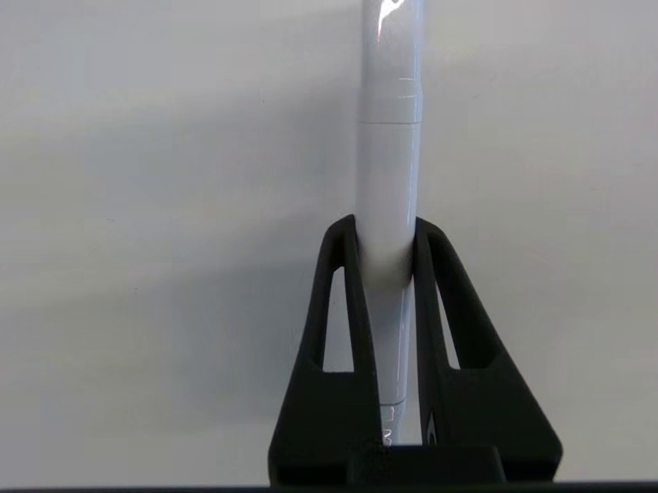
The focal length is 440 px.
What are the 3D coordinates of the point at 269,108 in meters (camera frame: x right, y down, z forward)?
(-0.019, -0.045, 0.144)

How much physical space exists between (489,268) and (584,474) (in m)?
0.103

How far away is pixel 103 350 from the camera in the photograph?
0.557 feet

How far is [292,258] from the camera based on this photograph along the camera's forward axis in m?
0.157

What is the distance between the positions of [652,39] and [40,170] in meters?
0.203

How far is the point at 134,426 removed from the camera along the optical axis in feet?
0.585

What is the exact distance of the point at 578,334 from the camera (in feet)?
0.526

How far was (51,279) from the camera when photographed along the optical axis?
0.163 meters

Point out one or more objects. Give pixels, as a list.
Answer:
- black marker [389,170]

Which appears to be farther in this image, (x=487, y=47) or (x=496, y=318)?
(x=496, y=318)

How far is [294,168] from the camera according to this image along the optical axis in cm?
14.9

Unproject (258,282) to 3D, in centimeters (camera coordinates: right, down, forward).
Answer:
(-2.5, 1.3, 16.0)

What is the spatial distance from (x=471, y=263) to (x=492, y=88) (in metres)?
0.059

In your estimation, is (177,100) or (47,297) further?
(47,297)

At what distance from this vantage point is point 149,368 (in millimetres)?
171

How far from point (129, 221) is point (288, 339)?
7.0cm

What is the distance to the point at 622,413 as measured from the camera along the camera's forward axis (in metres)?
0.169
